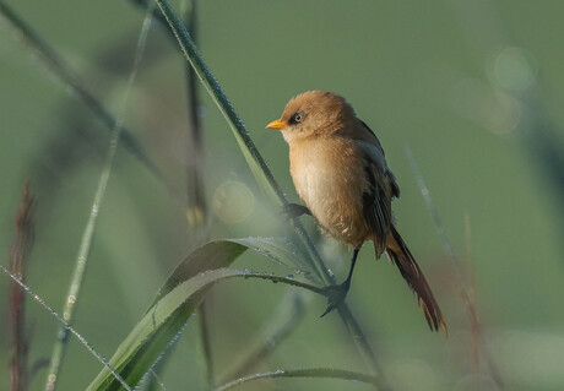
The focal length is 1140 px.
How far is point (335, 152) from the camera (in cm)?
54.5
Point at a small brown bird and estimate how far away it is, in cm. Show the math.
Position in the image: (347, 186)
Endpoints: (298, 96), (445, 334)
Size in pixels = sqrt((445 - 298)^2 + (334 - 96)^2) = 280 px
Actual size ≈ 13.3 cm
Distance = focal length * actual size / size in pixels = 1140 * 13.3 / 280 = 54.1 cm
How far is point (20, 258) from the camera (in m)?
0.404
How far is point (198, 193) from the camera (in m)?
0.451
